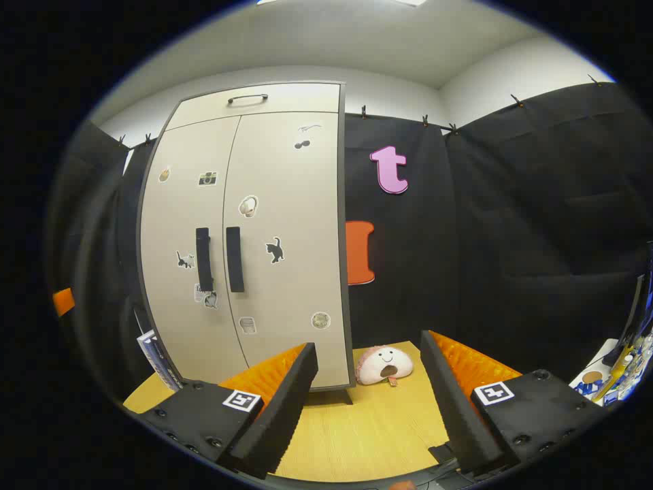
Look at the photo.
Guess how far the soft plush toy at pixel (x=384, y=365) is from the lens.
Roughly 68.9 cm.

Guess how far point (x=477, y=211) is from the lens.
Roughly 94.3 cm.

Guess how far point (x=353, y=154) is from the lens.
Roughly 109.7 cm.

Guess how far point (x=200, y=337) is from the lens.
Roughly 47.7 cm.

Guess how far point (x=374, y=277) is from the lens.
Roughly 112.4 cm.

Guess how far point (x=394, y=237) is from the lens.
Roughly 112.1 cm.

